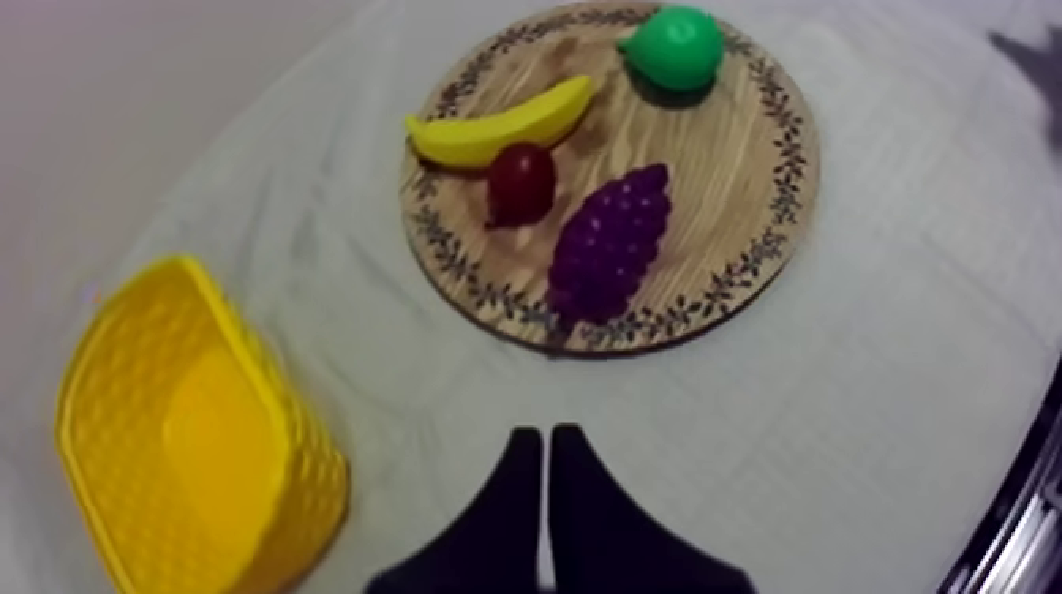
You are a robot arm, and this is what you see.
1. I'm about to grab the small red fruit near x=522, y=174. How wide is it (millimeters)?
Approximately 47 mm.
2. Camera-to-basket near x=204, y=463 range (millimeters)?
Around 437 mm.
